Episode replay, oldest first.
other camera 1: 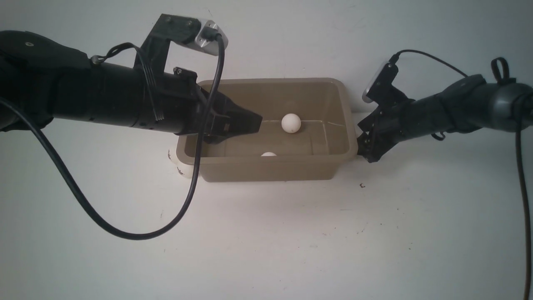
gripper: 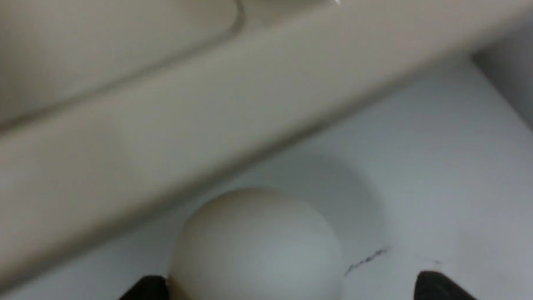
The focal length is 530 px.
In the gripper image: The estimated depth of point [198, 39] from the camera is 180 millimetres.
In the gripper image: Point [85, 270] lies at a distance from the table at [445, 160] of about 114 millimetres.
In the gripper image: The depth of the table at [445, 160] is 172 millimetres.
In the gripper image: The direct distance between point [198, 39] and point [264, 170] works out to 53 millimetres.
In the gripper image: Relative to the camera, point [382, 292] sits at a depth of 149 millimetres.
